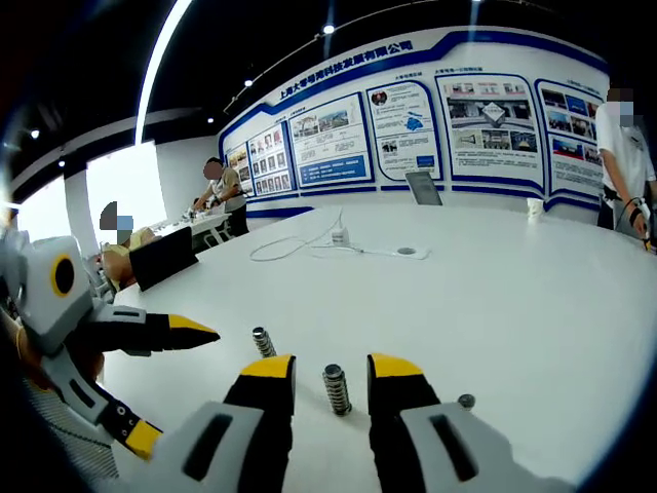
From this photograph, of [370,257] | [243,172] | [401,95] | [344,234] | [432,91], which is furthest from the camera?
[243,172]

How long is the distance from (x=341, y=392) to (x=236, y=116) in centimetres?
456.3

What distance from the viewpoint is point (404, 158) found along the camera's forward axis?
6.359ft

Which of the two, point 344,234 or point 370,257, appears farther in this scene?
point 344,234

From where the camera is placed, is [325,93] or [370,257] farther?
[325,93]

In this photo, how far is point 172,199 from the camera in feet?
11.324

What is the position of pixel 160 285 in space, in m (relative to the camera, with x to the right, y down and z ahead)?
(-0.487, 0.088, 0.466)

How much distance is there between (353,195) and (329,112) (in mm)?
1097

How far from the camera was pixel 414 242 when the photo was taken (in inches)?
19.32

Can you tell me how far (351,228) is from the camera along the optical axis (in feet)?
2.258

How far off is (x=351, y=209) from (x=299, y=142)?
7.108ft

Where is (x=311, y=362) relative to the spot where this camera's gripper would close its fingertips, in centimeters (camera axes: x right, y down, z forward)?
(-2.6, 5.1, 8.0)

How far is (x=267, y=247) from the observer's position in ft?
2.071

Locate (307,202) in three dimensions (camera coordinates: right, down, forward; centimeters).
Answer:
(-35.7, -73.3, 302.2)

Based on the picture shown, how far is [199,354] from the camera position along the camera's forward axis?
0.218 m

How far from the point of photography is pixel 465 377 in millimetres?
147

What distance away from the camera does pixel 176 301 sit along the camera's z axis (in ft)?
1.193

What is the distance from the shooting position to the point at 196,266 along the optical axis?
0.570 metres

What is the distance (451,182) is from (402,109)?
86.7 cm

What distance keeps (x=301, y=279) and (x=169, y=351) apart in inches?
10.37

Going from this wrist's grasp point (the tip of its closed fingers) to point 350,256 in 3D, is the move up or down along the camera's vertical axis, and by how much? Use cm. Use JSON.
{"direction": "up", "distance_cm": 5.7}

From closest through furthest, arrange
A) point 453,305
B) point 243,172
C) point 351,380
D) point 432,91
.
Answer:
point 351,380
point 453,305
point 432,91
point 243,172

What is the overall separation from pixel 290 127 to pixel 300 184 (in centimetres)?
86.2

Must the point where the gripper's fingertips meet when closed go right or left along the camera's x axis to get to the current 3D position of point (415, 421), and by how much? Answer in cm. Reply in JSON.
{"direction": "right", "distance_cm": 2.3}

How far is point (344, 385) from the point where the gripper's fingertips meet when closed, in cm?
3.3

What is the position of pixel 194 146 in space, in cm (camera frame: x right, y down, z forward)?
(-300.5, -234.8, 357.5)
